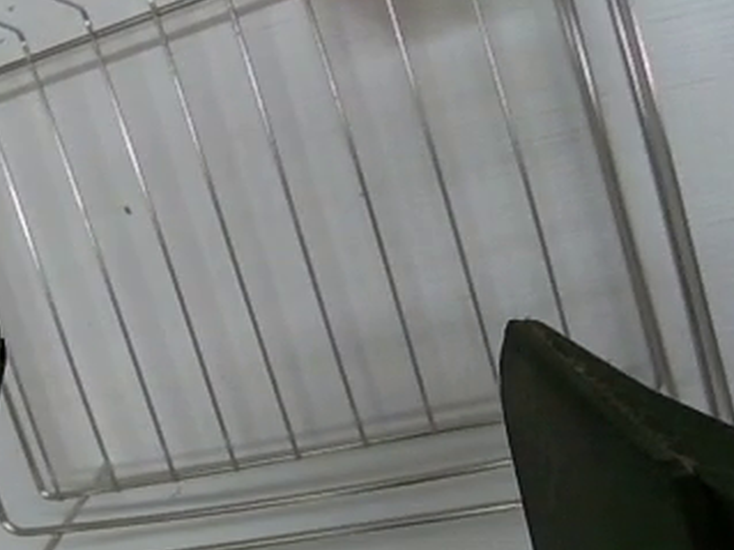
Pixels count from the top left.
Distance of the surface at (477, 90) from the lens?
359 millimetres
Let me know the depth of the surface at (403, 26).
358 millimetres
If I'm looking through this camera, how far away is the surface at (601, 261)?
366 millimetres
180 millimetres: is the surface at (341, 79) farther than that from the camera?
yep
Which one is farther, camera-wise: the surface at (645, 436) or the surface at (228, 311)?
the surface at (228, 311)
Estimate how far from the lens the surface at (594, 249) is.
365 millimetres
